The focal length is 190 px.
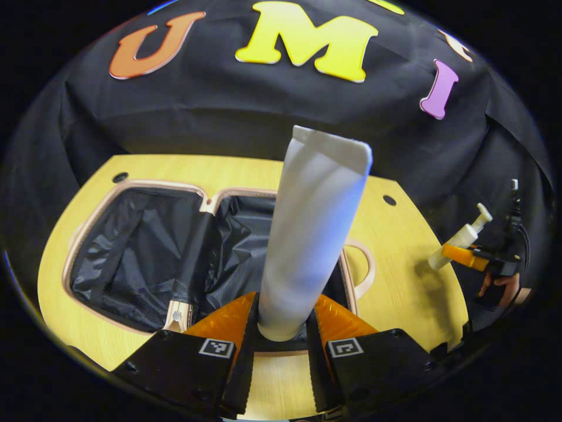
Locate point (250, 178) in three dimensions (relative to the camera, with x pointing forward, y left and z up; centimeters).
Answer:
(47.2, 8.0, 9.6)

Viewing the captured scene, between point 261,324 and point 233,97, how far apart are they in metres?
0.51

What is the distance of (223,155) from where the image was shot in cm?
51.0

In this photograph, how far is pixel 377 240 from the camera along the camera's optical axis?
0.38 metres

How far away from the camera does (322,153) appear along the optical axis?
6.1 cm

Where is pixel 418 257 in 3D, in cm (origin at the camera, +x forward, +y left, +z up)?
(36.4, -34.8, -13.2)

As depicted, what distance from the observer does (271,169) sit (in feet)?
1.71

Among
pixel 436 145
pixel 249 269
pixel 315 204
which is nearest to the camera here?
pixel 315 204

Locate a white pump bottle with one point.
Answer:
(462, 234)

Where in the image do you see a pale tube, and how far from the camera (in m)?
(315,228), 0.066 m

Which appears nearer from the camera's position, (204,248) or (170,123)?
(204,248)

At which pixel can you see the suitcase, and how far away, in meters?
[157,252], 0.222 meters

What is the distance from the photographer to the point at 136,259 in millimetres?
204

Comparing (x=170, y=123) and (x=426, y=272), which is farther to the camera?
(x=170, y=123)

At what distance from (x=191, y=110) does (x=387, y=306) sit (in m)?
0.68

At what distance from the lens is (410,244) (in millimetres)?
394

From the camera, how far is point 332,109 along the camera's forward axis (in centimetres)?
41.2

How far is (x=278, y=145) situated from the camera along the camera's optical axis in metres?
0.50

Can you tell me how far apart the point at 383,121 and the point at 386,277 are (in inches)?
19.04

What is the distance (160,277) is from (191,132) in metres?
0.43
